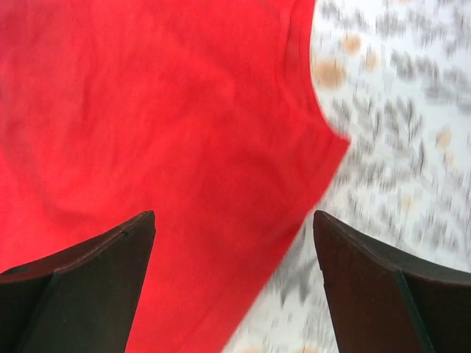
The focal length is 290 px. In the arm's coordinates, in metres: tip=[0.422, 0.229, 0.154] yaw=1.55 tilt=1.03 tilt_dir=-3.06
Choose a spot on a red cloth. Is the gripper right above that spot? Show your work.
Red cloth: at (174, 108)
Where the gripper would land: (259, 219)
Error right in the picture ~ -0.087 m
Error up in the picture ~ 0.116 m
Picture right, in the arm's axes = (cos(yaw), sin(yaw)) = (cos(1.55), sin(1.55)) = (0.021, 1.000)
Picture up, in the arm's axes = (-sin(yaw), cos(yaw)) = (-1.000, 0.021)
Move = error right * picture right + error up * picture up = -0.087 * (0.021, 1.000) + 0.116 * (-1.000, 0.021) = (-0.118, -0.085) m
Goal = tip + move = (0.422, 0.229) + (-0.118, -0.085) = (0.304, 0.144) m
Distance to move = sqrt((-0.118)**2 + (-0.085)**2) = 0.145 m
Lined up (within 0.02 m)? 0.145 >= 0.02, so no
